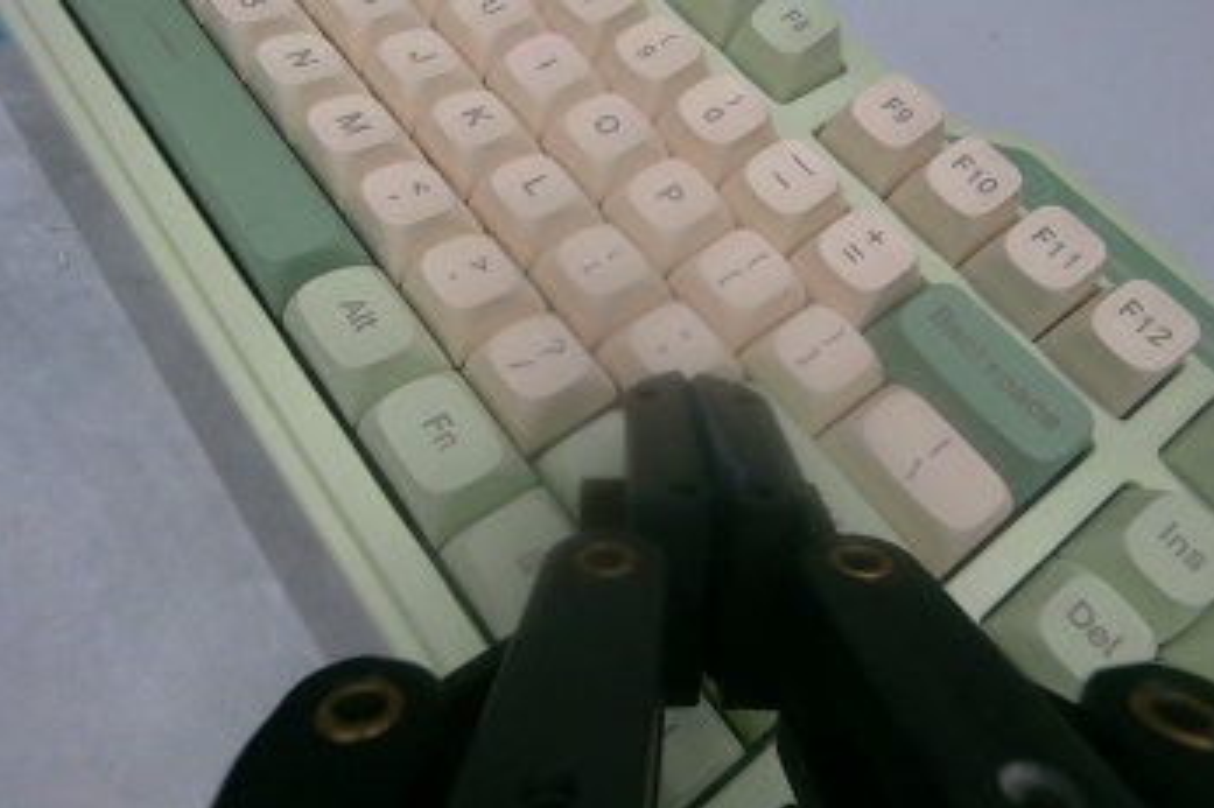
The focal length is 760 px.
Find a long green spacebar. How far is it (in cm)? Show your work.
Pixel: (264, 201)
Edge pixels: (173, 164), (256, 106)
Span in the image = sqrt((256 - 173)^2 + (164 - 106)^2) = 101 px
Actual span ≈ 1.7 cm
Distance from the camera = focal length * actual span / span in the image = 760 * 1.7 / 101 = 12.8 cm
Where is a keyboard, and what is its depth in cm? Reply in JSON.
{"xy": [484, 204], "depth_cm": 13.0}
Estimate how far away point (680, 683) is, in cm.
8.0
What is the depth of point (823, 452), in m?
0.116
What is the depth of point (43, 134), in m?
0.157
